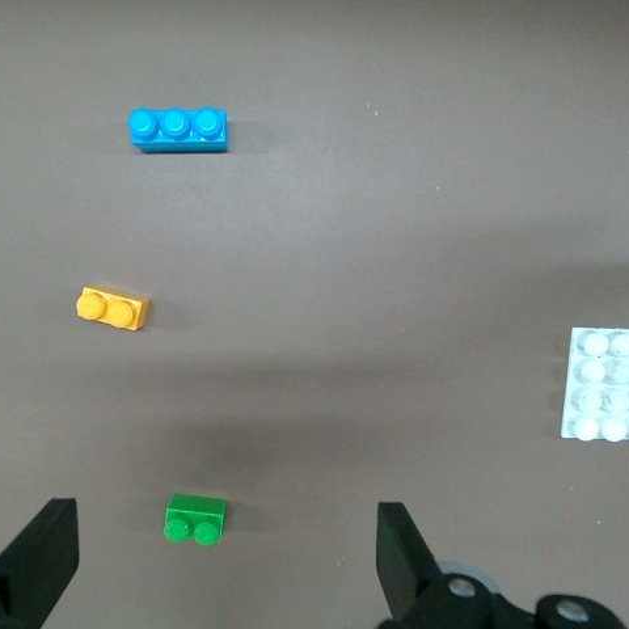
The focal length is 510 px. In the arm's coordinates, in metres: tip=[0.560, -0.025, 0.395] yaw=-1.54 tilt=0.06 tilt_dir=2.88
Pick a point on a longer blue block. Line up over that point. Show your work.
Longer blue block: at (172, 130)
Going straight down, the gripper lands at: (259, 324)
Error right in the image ~ -0.080 m
Error up in the image ~ 0.198 m
Image right, in the arm's axes = (cos(yaw), sin(yaw)) = (cos(-1.54), sin(-1.54)) = (0.031, -1.000)
Image up, in the arm's axes = (-sin(yaw), cos(yaw)) = (1.000, 0.031)
Move = error right * image right + error up * image up = -0.080 * (0.031, -1.000) + 0.198 * (1.000, 0.031) = (0.196, 0.086) m
Goal = tip + move = (0.560, -0.025) + (0.196, 0.086) = (0.756, 0.061) m
Distance to move = sqrt(0.196**2 + 0.086**2) = 0.214 m
Already lined up (within 0.02 m)? 0.214 >= 0.02, so no
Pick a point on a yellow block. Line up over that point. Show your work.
Yellow block: at (110, 307)
Going straight down, the gripper lands at: (259, 324)
Error right in the image ~ -0.149 m
Error up in the image ~ 0.027 m
Image right, in the arm's axes = (cos(yaw), sin(yaw)) = (cos(-1.54), sin(-1.54)) = (0.031, -1.000)
Image up, in the arm's axes = (-sin(yaw), cos(yaw)) = (1.000, 0.031)
Move = error right * image right + error up * image up = -0.149 * (0.031, -1.000) + 0.027 * (1.000, 0.031) = (0.022, 0.150) m
Goal = tip + move = (0.560, -0.025) + (0.022, 0.150) = (0.582, 0.125) m
Distance to move = sqrt(0.022**2 + 0.150**2) = 0.152 m
Already lined up (within 0.02 m)? 0.152 >= 0.02, so no
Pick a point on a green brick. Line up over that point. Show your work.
Green brick: at (193, 516)
Going straight down, the gripper lands at: (259, 324)
Error right in the image ~ -0.074 m
Error up in the image ~ -0.203 m
Image right, in the arm's axes = (cos(yaw), sin(yaw)) = (cos(-1.54), sin(-1.54)) = (0.031, -1.000)
Image up, in the arm's axes = (-sin(yaw), cos(yaw)) = (1.000, 0.031)
Move = error right * image right + error up * image up = -0.074 * (0.031, -1.000) + (-0.203) * (1.000, 0.031) = (-0.205, 0.068) m
Goal = tip + move = (0.560, -0.025) + (-0.205, 0.068) = (0.355, 0.043) m
Distance to move = sqrt((-0.205)**2 + 0.068**2) = 0.216 m
Already lined up (within 0.02 m)? 0.216 >= 0.02, so no
